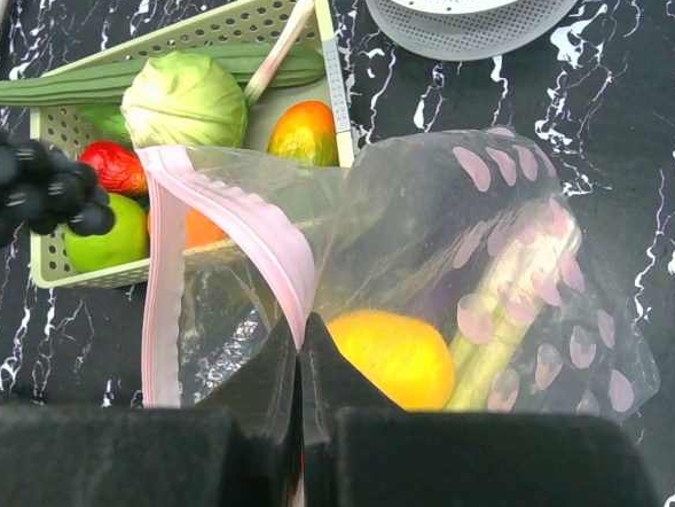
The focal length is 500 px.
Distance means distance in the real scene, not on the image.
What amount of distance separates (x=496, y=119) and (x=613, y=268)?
14.8 centimetres

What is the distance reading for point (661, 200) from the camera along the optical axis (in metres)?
0.380

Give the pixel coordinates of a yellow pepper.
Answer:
(393, 357)

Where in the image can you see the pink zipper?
(249, 223)

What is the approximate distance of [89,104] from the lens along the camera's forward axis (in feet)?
1.561

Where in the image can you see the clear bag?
(507, 207)

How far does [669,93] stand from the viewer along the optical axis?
1.289ft

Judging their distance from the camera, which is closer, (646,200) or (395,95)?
(646,200)

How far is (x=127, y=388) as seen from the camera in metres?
0.463

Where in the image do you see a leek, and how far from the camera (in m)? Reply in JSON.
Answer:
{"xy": [283, 40], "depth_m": 0.409}

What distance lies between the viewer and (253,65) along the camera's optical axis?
16.99 inches

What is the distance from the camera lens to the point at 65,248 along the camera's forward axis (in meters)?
0.442

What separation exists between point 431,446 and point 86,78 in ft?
1.615

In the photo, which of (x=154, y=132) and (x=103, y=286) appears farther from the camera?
(x=103, y=286)

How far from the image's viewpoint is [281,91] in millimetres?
470

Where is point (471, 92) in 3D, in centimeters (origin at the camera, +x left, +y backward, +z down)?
(-11.4, -43.3, -13.8)

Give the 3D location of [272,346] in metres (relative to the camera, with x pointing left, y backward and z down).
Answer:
(0.015, -0.112, 0.021)

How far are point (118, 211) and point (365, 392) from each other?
1.288ft

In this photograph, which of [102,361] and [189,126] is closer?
[189,126]

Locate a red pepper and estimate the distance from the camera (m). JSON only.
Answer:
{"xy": [116, 166], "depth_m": 0.456}

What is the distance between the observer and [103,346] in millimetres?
478

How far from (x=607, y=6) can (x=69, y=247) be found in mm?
499

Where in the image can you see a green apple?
(106, 239)
